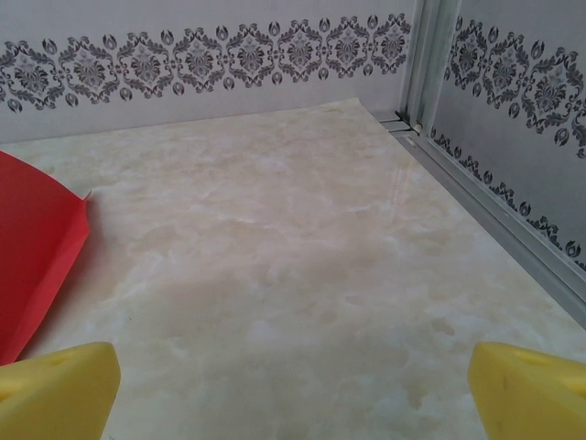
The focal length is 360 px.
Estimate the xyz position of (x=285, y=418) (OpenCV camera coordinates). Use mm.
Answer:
(-4, 97, 179)

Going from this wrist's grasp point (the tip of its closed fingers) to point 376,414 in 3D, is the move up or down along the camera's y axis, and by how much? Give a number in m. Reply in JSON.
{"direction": "down", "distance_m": 0.061}

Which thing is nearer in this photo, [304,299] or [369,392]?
[369,392]

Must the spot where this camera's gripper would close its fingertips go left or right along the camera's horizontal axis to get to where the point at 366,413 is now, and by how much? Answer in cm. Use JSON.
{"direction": "right", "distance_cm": 3.7}

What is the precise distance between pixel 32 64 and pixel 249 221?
0.286 meters

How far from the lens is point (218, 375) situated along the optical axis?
0.641 ft

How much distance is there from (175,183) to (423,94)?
12.86 inches

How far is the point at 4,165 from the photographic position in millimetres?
244

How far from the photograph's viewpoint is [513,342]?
0.699ft

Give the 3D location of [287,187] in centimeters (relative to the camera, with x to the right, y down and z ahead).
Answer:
(-0.5, -3.4, 33.3)

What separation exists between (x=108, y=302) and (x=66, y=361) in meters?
0.168

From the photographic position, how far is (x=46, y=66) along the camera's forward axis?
36.4cm

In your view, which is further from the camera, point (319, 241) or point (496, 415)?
point (319, 241)

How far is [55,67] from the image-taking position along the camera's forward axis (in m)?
0.366

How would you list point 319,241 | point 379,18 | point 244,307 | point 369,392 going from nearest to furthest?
point 369,392 → point 244,307 → point 319,241 → point 379,18

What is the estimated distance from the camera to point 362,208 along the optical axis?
1.018ft

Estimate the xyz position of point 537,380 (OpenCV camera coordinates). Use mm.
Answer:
(47, 30, 69)

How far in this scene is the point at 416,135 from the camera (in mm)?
444

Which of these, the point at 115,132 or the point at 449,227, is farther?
the point at 115,132

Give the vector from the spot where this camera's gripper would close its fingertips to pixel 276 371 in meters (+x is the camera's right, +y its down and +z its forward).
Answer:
(-0.010, 0.046, 0.104)

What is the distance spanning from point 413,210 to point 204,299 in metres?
0.188

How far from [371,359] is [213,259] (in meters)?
0.128

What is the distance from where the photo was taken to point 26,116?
390mm

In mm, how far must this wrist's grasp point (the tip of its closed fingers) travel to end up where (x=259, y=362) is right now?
118

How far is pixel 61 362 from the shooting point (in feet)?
0.257

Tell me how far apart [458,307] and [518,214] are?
201 millimetres

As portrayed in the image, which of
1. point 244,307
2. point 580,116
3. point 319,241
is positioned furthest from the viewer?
point 580,116
